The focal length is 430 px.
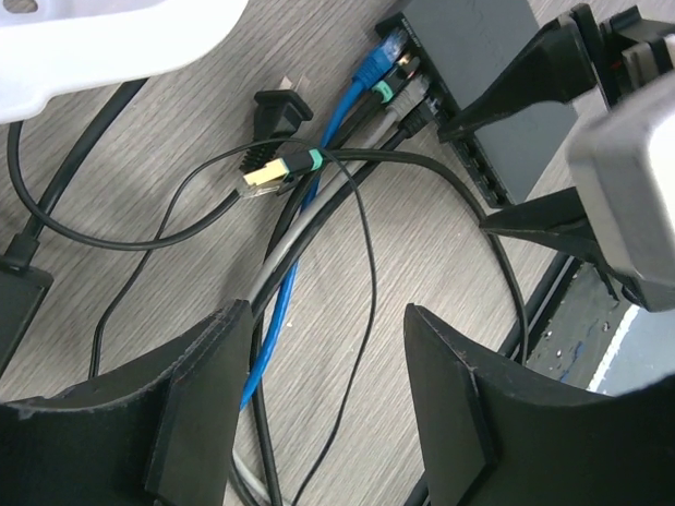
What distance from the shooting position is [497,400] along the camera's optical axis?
68 mm

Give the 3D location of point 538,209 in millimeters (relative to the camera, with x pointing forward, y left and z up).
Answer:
(234, -110, 24)

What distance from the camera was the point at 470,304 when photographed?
32.8 cm

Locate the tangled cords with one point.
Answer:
(284, 299)

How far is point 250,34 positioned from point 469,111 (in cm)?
11.7

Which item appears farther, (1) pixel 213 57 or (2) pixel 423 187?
(2) pixel 423 187

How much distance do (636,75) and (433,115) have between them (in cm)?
13.3

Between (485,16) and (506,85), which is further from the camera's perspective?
(485,16)

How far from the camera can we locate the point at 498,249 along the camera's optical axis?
334 millimetres

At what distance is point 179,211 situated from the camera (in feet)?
0.675

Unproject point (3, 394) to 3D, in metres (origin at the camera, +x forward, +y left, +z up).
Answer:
(0.175, 0.139, -0.059)

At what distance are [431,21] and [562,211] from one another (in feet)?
0.428

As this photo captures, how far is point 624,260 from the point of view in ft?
0.372

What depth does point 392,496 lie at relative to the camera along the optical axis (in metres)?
0.304

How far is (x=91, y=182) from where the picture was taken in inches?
7.27

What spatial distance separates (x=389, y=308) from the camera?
0.285 meters

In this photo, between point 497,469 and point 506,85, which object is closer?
point 497,469

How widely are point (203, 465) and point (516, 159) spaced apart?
281mm
